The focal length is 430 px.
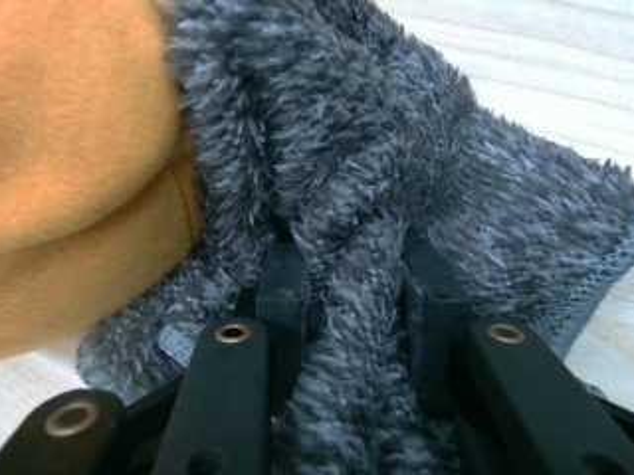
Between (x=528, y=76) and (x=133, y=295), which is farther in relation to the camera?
(x=528, y=76)

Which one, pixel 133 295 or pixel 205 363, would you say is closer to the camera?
pixel 205 363

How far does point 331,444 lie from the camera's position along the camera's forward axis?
69mm

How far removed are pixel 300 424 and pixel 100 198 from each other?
0.05 metres

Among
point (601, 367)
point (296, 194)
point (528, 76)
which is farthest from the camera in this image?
point (528, 76)

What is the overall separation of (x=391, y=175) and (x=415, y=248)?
0.054 feet

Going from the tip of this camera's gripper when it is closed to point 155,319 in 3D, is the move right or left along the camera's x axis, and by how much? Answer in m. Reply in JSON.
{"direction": "left", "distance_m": 0.039}

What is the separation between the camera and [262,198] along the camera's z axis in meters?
0.08

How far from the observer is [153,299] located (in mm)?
88

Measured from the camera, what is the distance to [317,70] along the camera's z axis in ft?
0.25

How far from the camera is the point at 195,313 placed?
0.09m

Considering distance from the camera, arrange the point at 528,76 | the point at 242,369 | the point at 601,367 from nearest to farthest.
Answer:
the point at 242,369
the point at 601,367
the point at 528,76

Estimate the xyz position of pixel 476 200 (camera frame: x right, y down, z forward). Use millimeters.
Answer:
(36, -8, 98)

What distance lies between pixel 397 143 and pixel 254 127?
2.8cm

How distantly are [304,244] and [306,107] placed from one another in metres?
0.03

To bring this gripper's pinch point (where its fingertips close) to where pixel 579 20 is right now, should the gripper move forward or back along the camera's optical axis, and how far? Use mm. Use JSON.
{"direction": "forward", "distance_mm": 28}

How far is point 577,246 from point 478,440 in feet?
0.15

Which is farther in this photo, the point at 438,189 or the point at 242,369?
the point at 438,189

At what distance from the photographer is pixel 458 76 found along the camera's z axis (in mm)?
99

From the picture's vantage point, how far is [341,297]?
0.257 ft

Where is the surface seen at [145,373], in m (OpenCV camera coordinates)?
(-0.033, 0.026, 0.083)

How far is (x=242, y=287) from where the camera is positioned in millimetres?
86

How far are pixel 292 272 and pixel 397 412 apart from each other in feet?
0.10

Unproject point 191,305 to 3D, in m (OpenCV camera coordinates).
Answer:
(-0.025, 0.014, 0.086)

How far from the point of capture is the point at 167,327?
0.278 feet

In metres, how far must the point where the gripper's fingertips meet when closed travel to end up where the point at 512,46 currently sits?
0.09

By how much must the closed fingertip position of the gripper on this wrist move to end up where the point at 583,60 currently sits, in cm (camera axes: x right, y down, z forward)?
(7.7, -6.2, 2.3)
